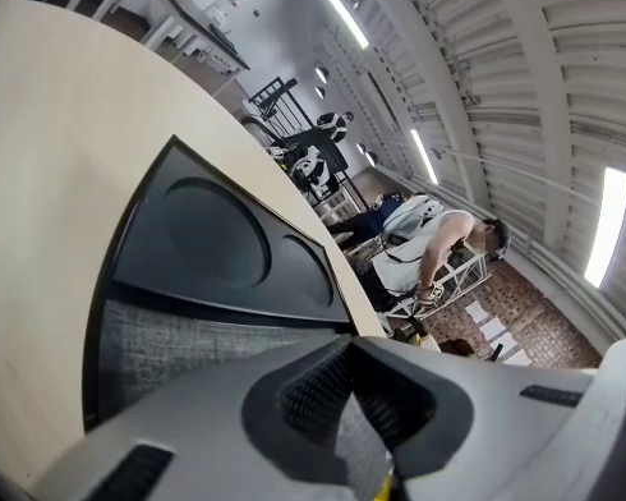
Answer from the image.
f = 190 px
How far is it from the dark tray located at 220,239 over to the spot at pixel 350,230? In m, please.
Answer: ~2.47 metres
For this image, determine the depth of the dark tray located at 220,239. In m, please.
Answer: ~0.11 metres
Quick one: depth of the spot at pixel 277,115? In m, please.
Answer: ~4.48 metres
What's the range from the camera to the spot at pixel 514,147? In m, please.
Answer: ~1.35 metres
